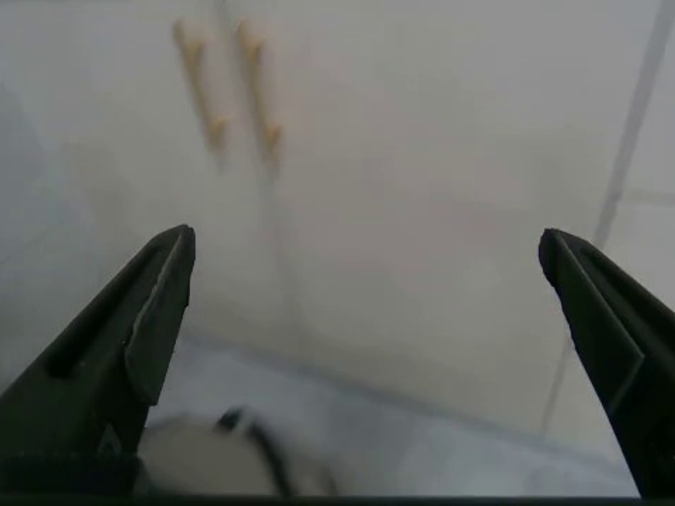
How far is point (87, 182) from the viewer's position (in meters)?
0.753

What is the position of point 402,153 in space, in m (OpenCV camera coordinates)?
(0.068, -0.101, 0.470)

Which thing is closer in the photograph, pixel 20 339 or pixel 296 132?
pixel 296 132

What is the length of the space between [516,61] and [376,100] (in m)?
0.132

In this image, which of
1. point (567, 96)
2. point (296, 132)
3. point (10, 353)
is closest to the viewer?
point (567, 96)

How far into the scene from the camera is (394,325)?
0.650 m

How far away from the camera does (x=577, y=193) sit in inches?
16.37

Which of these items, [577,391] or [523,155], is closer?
[523,155]

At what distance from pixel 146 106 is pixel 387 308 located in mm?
412

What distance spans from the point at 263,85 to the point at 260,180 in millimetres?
131

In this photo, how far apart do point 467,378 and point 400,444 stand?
0.703 feet

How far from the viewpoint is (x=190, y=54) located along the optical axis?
49.7cm

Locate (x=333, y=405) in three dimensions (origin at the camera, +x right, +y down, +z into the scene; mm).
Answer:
(-5, 289, 870)

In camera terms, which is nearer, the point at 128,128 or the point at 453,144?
the point at 453,144

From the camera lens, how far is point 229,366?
39.11 inches

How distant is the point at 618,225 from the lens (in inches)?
16.47

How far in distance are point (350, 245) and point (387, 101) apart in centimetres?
20.3

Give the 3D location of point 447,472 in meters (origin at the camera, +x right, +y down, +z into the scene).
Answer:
(0.178, 0.353, 0.735)

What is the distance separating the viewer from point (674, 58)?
32.5 cm

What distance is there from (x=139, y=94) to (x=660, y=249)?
0.598m

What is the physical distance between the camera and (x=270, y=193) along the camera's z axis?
1.951ft

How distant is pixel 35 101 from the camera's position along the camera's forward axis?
66.9 centimetres

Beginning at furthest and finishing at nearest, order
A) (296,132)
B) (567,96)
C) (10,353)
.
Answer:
1. (10,353)
2. (296,132)
3. (567,96)
